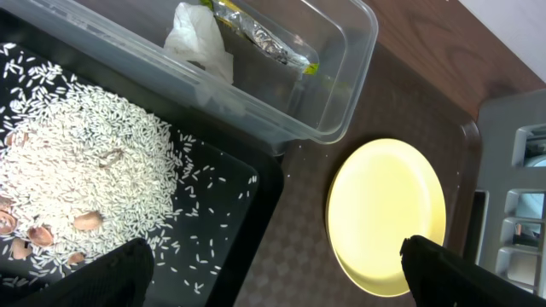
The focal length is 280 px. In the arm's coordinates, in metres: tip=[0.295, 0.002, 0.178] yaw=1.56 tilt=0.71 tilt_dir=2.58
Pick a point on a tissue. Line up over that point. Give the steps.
Tissue: at (198, 42)
Where the gripper would land: (193, 212)
Gap right in the picture ≈ -0.009 m
Gap up in the picture ≈ 0.154 m
Picture right, in the arm's axes = (cos(yaw), sin(yaw)) = (cos(1.56), sin(1.56)) = (0.011, 1.000)
Picture up, in the arm's axes = (-sin(yaw), cos(yaw)) = (-1.000, 0.011)
Move = gap right × picture right + gap up × picture up = -0.009 × (0.011, 1.000) + 0.154 × (-1.000, 0.011) = (-0.154, -0.007) m
Goal = tip + move = (0.295, 0.002) + (-0.154, -0.007) = (0.141, -0.005) m
Distance to move = √((-0.154)² + (-0.007)²) = 0.154 m
Lined up before moving (within 0.02 m)? 0.154 ≥ 0.02, so no
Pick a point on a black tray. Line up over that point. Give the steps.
Black tray: at (230, 223)
Where the gripper would land: (193, 212)
Gap right in the picture ≈ 0.036 m
Gap up in the picture ≈ -0.011 m
Picture right, in the arm's axes = (cos(yaw), sin(yaw)) = (cos(1.56), sin(1.56)) = (0.011, 1.000)
Picture up, in the arm's axes = (-sin(yaw), cos(yaw)) = (-1.000, 0.011)
Move = gap right × picture right + gap up × picture up = 0.036 × (0.011, 1.000) + (-0.011) × (-1.000, 0.011) = (0.011, 0.036) m
Goal = tip + move = (0.295, 0.002) + (0.011, 0.036) = (0.306, 0.038) m
Distance to move = √(0.011² + 0.036²) = 0.038 m
Lined up before moving (within 0.02 m)? 0.038 ≥ 0.02, so no
